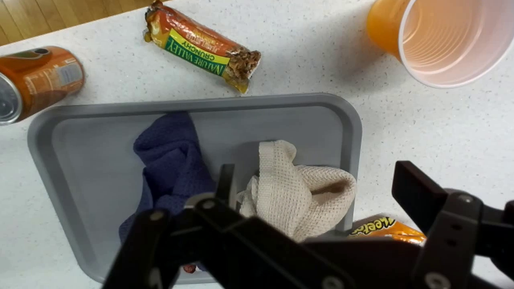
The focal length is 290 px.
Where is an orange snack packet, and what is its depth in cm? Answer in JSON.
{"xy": [175, 32], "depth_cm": 30.6}
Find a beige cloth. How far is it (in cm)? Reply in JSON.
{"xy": [300, 196], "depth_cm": 35.9}
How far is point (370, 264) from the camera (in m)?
0.086
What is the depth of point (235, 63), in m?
0.321
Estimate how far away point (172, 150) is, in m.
0.361
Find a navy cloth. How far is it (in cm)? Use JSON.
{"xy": [177, 179], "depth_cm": 35.2}
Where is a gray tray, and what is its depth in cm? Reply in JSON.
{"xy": [82, 135], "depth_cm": 37.4}
